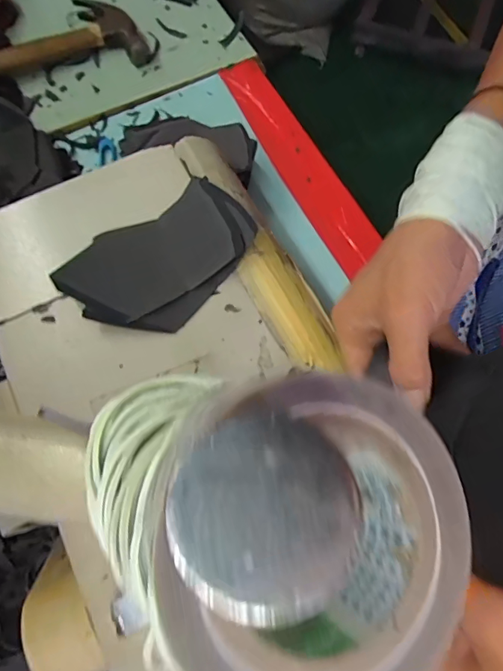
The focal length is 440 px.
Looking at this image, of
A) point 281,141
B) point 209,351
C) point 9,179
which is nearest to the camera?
point 209,351

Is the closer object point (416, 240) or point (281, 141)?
point (416, 240)

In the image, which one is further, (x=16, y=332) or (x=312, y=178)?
(x=312, y=178)

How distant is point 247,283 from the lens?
31.8 centimetres

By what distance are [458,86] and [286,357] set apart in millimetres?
1514

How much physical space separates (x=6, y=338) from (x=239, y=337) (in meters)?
0.163

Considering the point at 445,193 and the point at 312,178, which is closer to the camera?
the point at 445,193

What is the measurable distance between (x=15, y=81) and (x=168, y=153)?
361mm

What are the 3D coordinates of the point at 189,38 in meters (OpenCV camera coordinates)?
(-0.084, -0.402, 0.602)

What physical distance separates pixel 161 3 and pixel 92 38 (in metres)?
0.115

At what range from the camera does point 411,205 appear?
0.260m

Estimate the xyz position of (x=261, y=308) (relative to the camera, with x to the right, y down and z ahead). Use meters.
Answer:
(0.007, -0.019, 0.311)

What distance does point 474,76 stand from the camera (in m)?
1.396

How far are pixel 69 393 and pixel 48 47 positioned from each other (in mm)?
517

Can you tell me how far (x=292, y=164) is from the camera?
0.536 metres

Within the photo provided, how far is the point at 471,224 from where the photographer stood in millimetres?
254

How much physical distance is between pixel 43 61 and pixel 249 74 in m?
0.270

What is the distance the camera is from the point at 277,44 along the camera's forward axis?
5.280 feet

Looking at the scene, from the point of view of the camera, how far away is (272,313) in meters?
0.310

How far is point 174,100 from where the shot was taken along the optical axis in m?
0.572

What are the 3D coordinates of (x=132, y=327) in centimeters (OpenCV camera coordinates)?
(-8.2, -0.5, 30.3)

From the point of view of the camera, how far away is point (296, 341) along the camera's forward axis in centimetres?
30.2

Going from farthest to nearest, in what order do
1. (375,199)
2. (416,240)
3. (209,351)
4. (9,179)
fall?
(375,199) > (9,179) > (209,351) > (416,240)
